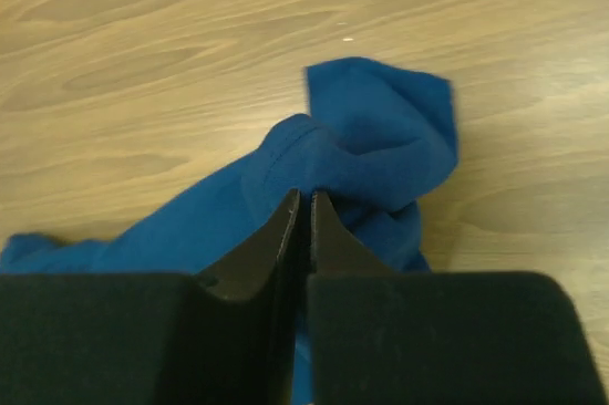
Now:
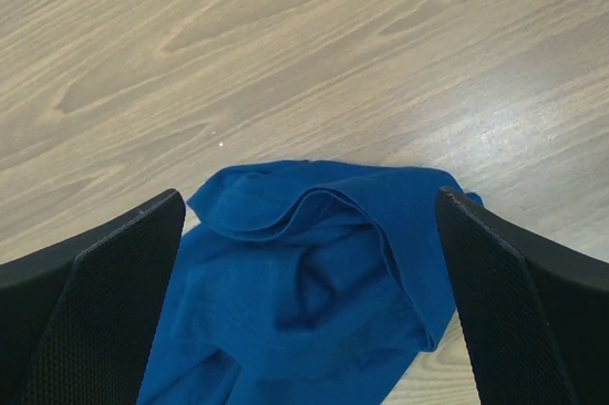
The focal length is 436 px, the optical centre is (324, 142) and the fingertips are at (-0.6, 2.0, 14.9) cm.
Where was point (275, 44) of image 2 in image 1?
out of view
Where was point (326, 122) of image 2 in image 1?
[479, 38]
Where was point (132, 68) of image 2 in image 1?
out of view
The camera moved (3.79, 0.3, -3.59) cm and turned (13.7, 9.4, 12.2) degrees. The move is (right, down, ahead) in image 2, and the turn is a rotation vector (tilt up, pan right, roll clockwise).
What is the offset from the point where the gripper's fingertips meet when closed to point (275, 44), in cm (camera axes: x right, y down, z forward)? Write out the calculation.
Same point in image 1: out of view, so can't triangulate
Estimated depth ≈ 32.1 cm
Right of the camera = (x − centre x) × depth ÷ focal length = (275 − 324) × 32.1 ÷ 436 = -3.6 cm
Down from the camera = (y − centre y) × depth ÷ focal length = (44 − 142) × 32.1 ÷ 436 = -7.2 cm
Offset = (right, down, depth) − fingertips = (-3.6, -7.2, 32.1) − (-0.6, 2.0, 14.9) = (-3.0, -9.2, 17.2) cm
If I closed now, would that point be between the fingertips? no
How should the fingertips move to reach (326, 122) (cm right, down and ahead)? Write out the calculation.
Same point in image 1: (479, 38)
Lens distortion: small
With the camera's turn undone = (479, 38) rotated by (-13.7, -9.4, -12.2) degrees = (386, 125)
Disparity in x = 386 − 326 = 60 px
Pixels from centre = 386 − 324 = 62 px
Depth = (focal length × move right − pixels from centre × move ahead) ÷ disparity = (436 × 3.79 − 62 × (-3.59)) ÷ 60 = (1652.44 − (-222.58)) ÷ 60 = 1875.02 ÷ 60 = 31.3 cm
Right of the camera = (x − centre x) × depth ÷ focal length = (326 − 324) × 31.3 ÷ 436 = 0.1 cm
Down from the camera = (y − centre y) × depth ÷ focal length = (122 − 142) × 31.3 ÷ 436 = -1.4 cm
Offset = (right, down, depth) − fingertips = (0.1, -1.4, 31.3) − (-0.6, 2.0, 14.9) = (0.7, -3.4, 16.4) cm
If I closed now, would that point be between the fingertips? no
